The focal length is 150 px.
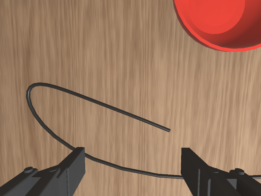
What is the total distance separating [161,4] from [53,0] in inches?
5.11

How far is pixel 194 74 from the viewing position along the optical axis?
0.182 meters

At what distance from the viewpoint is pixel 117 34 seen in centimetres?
17.8

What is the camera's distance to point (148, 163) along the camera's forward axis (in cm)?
19.6

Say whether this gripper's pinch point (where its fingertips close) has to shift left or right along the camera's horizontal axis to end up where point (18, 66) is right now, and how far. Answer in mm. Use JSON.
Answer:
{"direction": "left", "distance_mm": 144}

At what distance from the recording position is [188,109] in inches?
7.37

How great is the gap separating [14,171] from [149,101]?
20.8cm

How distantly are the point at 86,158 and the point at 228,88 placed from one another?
206mm

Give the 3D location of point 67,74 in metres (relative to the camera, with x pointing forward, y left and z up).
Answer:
(0.185, 0.080, 0.030)

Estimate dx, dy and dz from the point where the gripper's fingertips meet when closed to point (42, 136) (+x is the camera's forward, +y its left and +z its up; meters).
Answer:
(0.065, 0.120, 0.004)

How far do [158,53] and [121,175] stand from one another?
6.59 inches

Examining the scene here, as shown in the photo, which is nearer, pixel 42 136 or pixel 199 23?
pixel 199 23

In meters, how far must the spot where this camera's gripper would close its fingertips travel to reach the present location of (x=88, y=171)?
0.102

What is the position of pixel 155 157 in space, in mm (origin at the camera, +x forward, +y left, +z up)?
(195, -34, -80)

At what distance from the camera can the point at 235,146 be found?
19.2 centimetres

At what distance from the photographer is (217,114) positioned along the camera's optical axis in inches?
7.38

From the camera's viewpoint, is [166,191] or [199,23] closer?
[199,23]

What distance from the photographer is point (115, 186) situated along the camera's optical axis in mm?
201

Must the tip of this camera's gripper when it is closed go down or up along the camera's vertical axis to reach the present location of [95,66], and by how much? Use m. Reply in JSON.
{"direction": "up", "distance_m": 0.095}

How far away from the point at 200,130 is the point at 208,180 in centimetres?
11.5

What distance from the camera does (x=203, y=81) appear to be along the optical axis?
0.601 feet

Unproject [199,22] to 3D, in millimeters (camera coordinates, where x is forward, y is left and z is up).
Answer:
(171, -81, 89)

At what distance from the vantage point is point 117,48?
0.180 m

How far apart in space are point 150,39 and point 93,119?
0.407 feet
